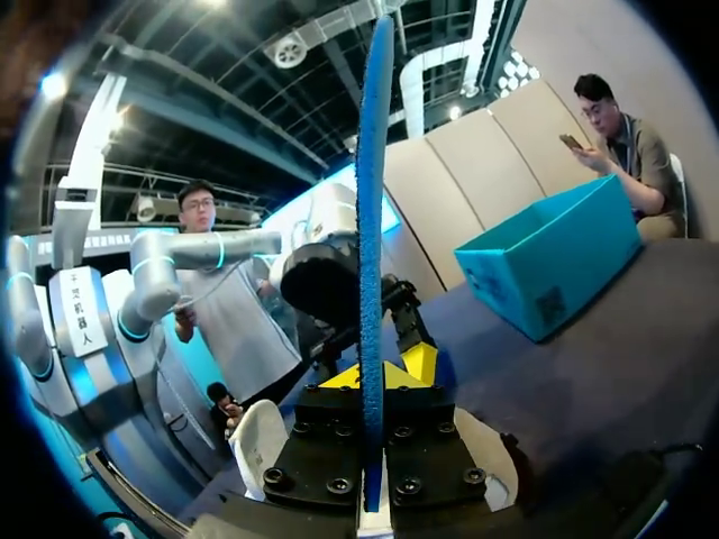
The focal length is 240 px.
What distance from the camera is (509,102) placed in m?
1.622

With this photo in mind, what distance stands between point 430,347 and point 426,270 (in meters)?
1.799

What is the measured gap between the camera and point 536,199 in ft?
6.003

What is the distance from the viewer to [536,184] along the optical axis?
71.13 inches

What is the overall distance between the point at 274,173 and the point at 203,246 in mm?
6085

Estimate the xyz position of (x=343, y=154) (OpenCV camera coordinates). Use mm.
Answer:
(-897, -3371, 5901)

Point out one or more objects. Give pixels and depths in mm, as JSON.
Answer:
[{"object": "insole", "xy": [371, 202], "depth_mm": 65}]

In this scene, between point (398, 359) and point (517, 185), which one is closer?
point (398, 359)

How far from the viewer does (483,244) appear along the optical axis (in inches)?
23.57

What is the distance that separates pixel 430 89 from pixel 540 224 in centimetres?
608.8

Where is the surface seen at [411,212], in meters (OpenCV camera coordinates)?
(0.300, -0.528, 1.908)

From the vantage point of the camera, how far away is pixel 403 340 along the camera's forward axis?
0.177 meters

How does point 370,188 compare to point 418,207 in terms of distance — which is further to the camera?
point 418,207

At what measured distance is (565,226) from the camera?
0.238 meters

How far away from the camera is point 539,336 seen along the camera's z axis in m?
0.262

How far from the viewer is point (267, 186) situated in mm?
5819

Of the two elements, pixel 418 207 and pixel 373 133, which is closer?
pixel 373 133

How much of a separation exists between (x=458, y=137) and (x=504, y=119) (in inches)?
22.59
